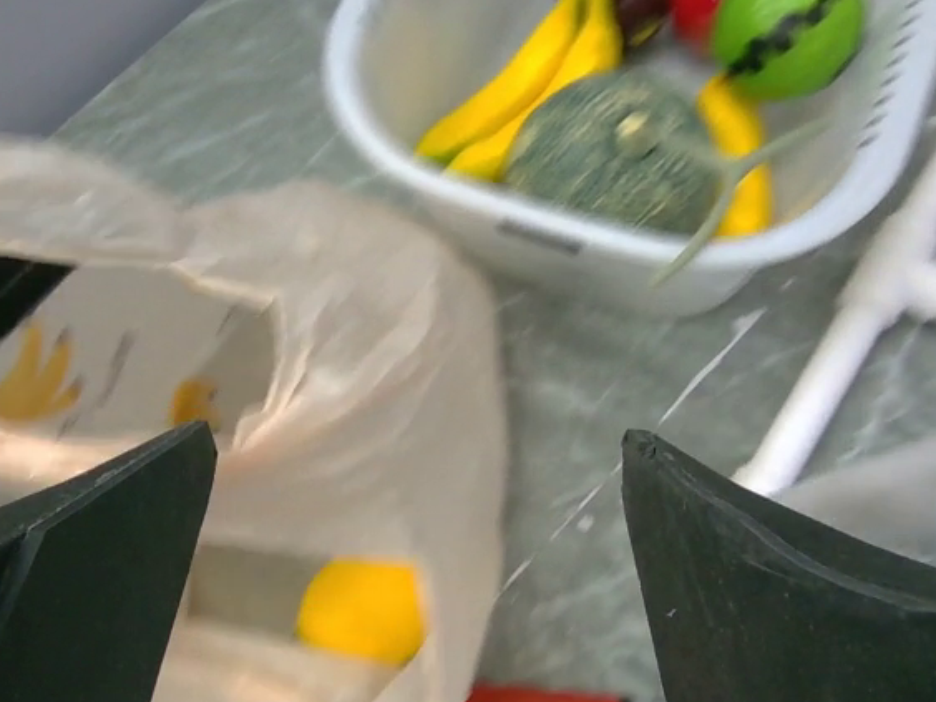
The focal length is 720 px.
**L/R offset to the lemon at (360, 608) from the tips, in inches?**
1.4 in to the left to line up with the lemon at (360, 608).

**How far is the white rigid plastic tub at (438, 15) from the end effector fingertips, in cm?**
38.4 cm.

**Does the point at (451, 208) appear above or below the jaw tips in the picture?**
In the picture, the point at (451, 208) is above the jaw tips.

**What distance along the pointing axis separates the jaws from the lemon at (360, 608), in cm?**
Approximately 6.0 cm.

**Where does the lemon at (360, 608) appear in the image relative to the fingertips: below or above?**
The lemon at (360, 608) appears below the fingertips in the image.

